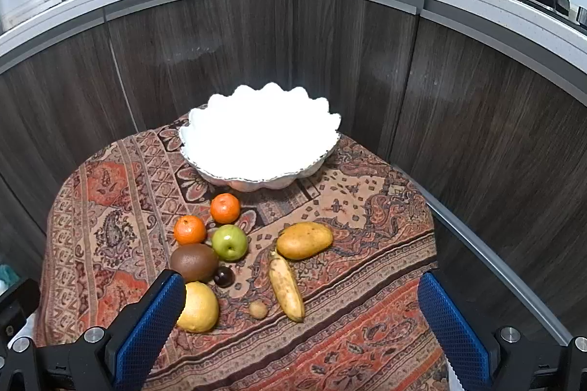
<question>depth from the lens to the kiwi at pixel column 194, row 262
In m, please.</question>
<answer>Roughly 0.345 m</answer>
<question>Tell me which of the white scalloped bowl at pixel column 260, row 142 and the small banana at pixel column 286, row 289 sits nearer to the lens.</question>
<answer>The small banana</answer>
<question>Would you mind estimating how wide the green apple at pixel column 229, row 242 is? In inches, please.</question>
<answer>Roughly 1.8 in</answer>
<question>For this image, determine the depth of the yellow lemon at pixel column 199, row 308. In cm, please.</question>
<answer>Roughly 30.3 cm</answer>
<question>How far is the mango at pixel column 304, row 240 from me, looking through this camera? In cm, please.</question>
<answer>Roughly 38.4 cm</answer>
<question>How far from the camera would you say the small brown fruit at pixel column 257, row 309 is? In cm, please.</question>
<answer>Roughly 33.0 cm</answer>
